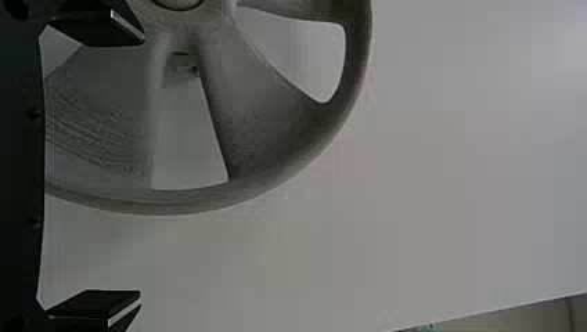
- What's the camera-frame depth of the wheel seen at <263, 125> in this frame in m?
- 0.207 m or so.
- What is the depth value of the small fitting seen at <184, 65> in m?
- 0.268 m from the camera.
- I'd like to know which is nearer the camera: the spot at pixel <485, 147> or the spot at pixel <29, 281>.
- Going with the spot at pixel <29, 281>.
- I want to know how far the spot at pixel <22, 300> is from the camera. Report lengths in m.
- I'd say 0.072 m.
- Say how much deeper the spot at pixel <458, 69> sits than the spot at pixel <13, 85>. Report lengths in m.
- 0.264 m behind.
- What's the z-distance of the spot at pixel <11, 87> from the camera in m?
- That's 0.070 m.
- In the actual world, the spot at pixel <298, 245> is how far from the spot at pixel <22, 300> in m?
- Somewhere around 0.227 m.
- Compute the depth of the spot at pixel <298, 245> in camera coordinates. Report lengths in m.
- Depth: 0.285 m.
